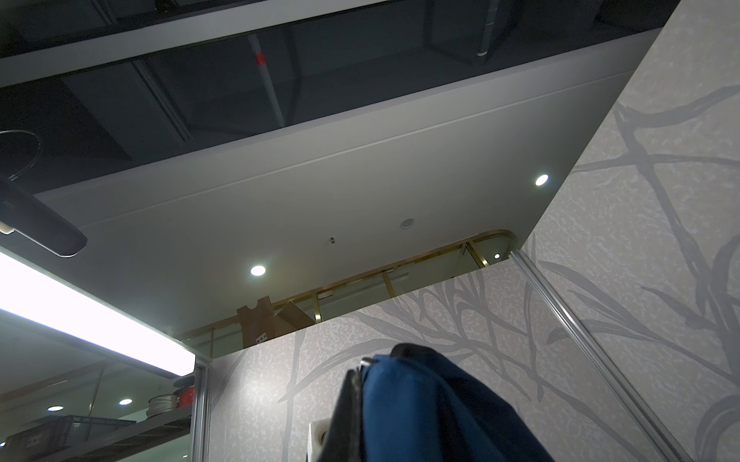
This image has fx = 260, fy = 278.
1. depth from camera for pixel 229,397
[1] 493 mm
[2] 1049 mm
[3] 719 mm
3
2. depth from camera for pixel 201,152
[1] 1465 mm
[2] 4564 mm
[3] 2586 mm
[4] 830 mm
1
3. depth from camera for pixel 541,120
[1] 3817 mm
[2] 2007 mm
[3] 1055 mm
2
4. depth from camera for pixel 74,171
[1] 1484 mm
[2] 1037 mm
1
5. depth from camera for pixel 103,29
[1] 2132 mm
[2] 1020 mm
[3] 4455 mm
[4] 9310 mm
2
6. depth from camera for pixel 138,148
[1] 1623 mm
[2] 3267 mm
1
